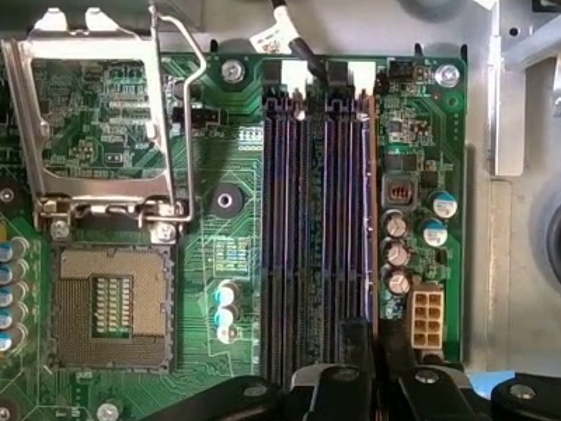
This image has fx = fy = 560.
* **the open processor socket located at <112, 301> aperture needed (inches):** 1.6
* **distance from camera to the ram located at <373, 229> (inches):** 7.1
